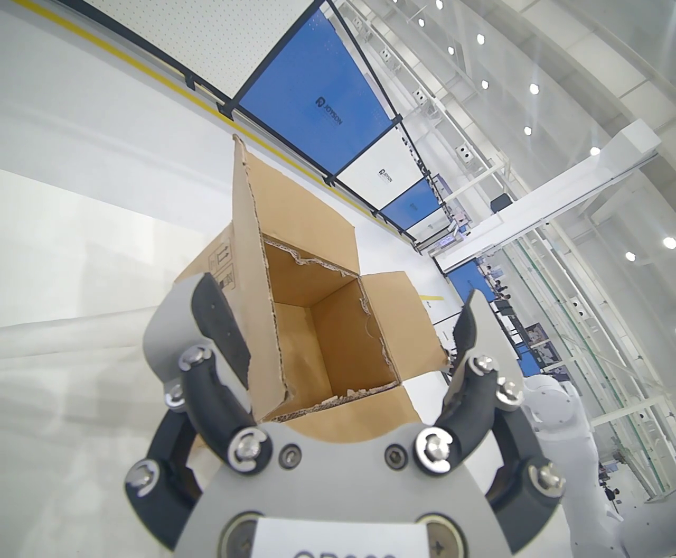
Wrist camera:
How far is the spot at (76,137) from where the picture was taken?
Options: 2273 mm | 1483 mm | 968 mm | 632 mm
968 mm
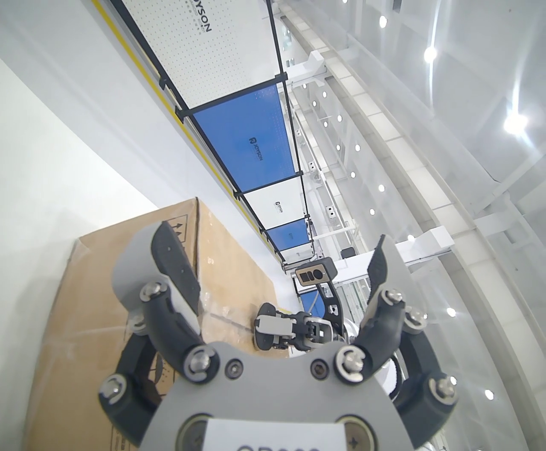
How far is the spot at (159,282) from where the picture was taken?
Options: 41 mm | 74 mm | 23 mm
74 mm
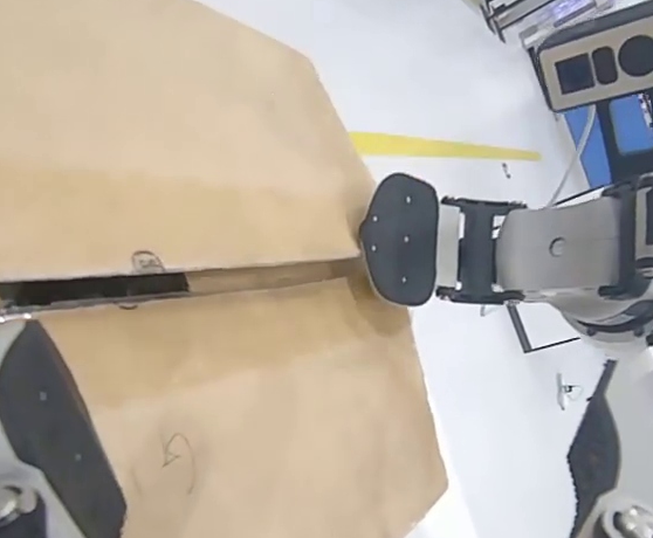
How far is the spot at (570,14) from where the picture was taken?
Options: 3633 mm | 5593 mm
5593 mm
